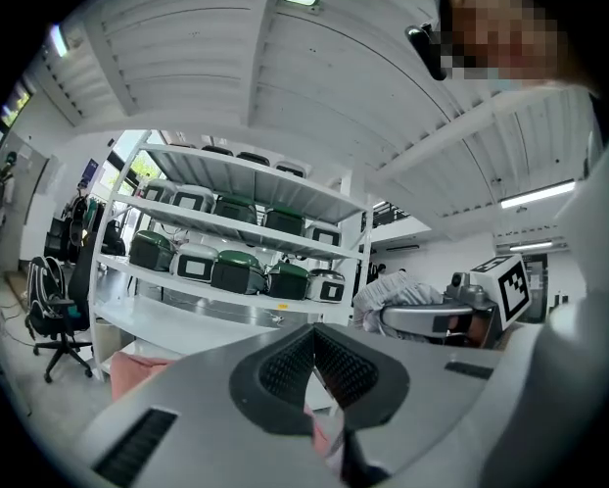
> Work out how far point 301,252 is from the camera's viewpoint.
Approx. 59 inches
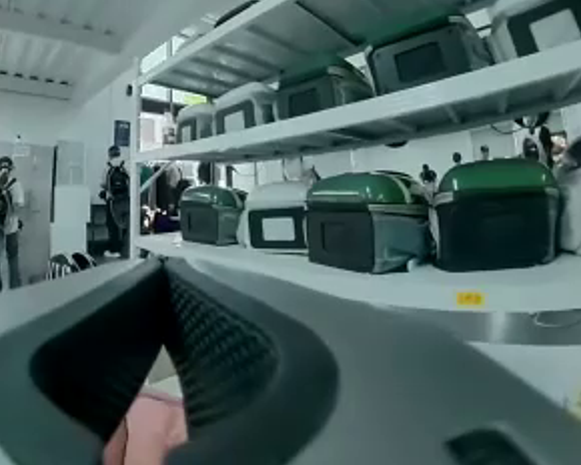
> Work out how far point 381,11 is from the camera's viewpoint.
Approx. 38 inches
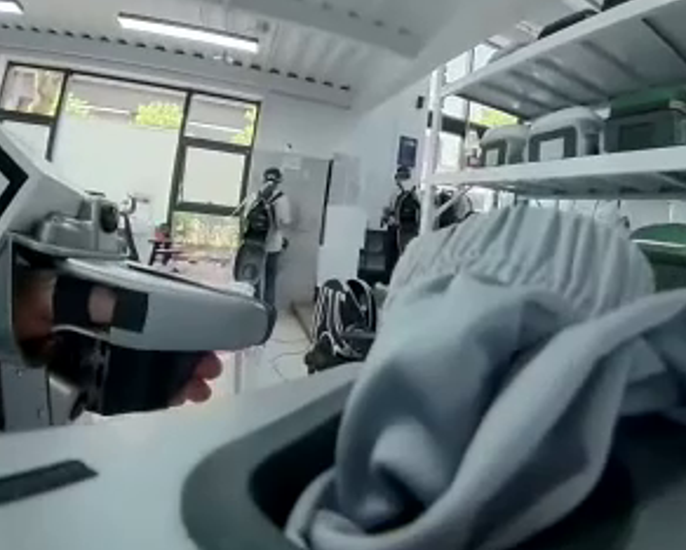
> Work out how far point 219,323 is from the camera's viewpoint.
Approx. 7 inches
